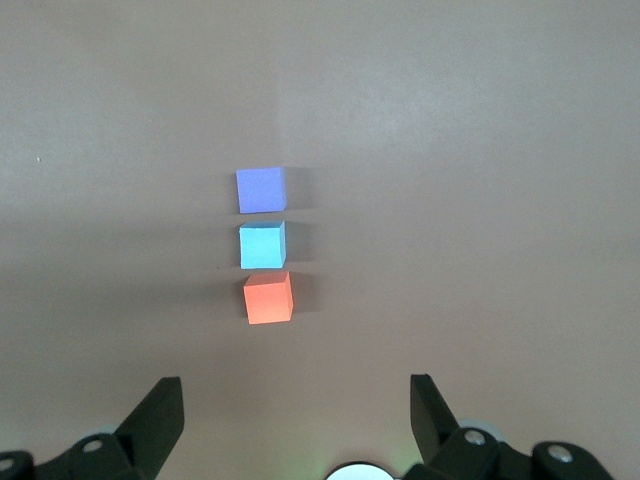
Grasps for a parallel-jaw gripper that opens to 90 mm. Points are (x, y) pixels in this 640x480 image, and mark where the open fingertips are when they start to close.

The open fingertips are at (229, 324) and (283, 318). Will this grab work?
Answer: No

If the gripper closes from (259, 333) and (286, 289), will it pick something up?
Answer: No

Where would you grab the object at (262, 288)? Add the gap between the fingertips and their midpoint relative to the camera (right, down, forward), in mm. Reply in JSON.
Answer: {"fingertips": [[242, 296], [297, 294]], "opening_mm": 87, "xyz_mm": [-81, 84, 601]}

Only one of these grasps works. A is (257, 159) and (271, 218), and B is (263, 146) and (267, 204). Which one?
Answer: A

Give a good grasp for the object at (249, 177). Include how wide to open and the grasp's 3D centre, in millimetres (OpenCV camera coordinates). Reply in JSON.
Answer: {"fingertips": [[235, 190], [292, 187]], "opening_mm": 83, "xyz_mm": [-85, -76, 562]}

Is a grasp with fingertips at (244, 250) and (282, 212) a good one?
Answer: No

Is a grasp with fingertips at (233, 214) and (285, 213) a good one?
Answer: No

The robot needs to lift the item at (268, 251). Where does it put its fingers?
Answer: [[237, 243], [289, 243]]

